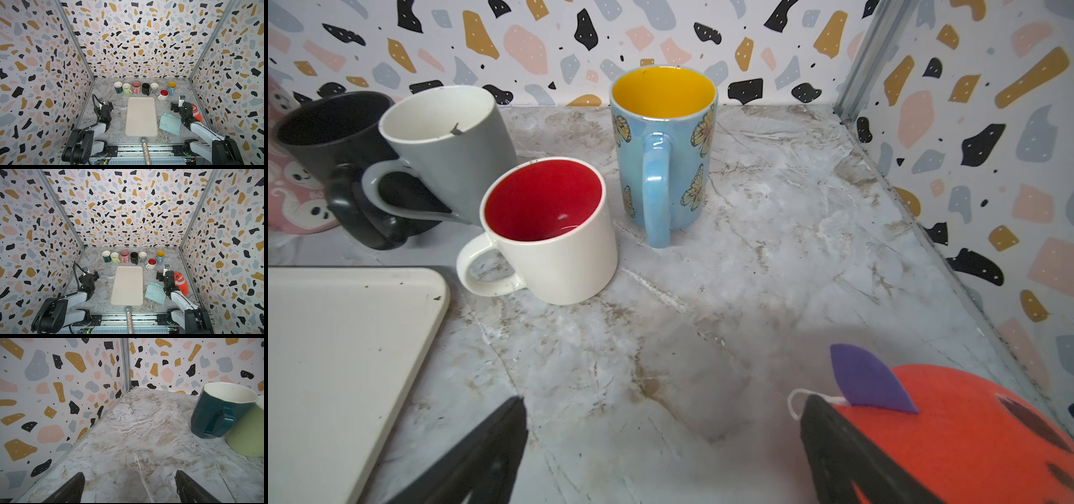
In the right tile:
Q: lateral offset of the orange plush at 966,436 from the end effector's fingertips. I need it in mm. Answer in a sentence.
The arm's lateral step to align the jaws with the orange plush at 966,436 is 119 mm to the right.
